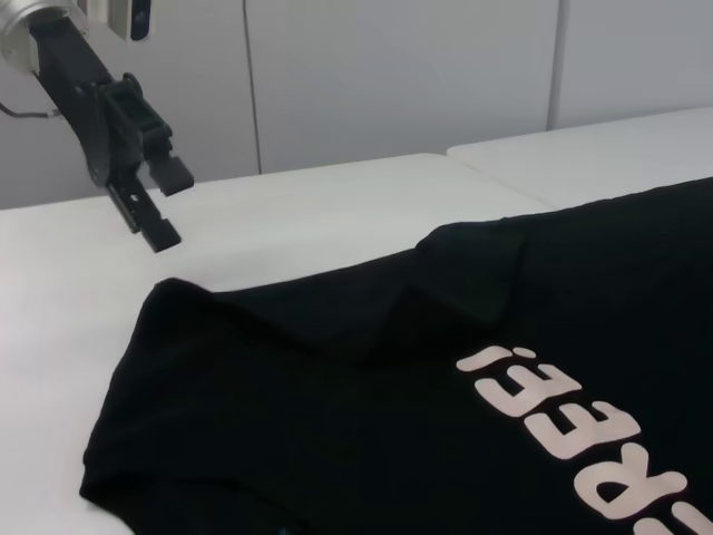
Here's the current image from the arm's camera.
1. Depth to the shirt located at <368, 412>, please. In inches, please.
About 14.4 inches
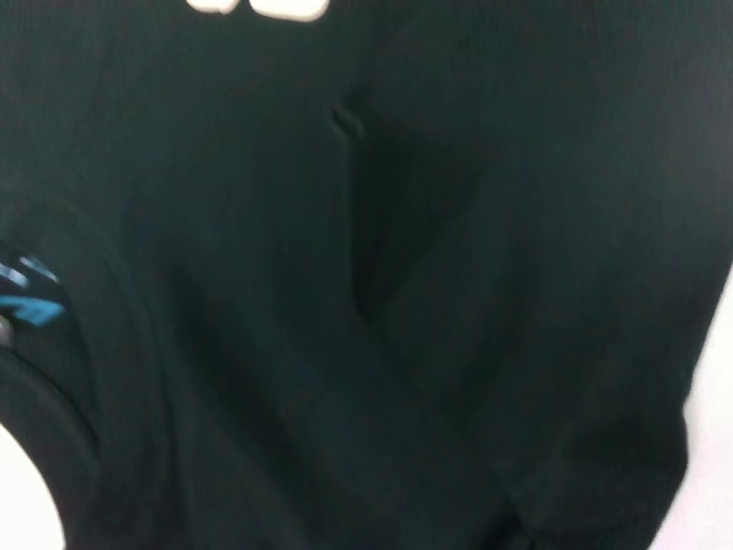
2. Depth to the blue neck label located at <29, 292>, please. In inches, please.
About 11.4 inches
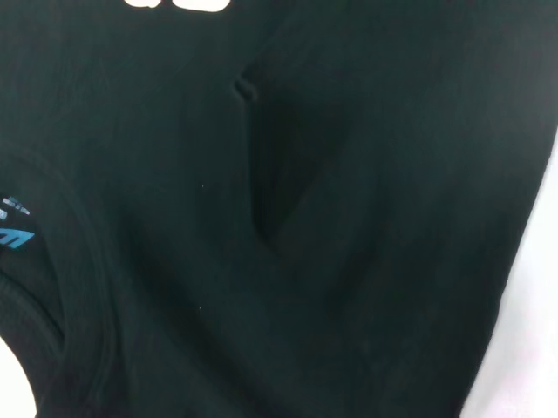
3. Depth to the label located at <13, 226>, please. In inches, please.
About 11.2 inches
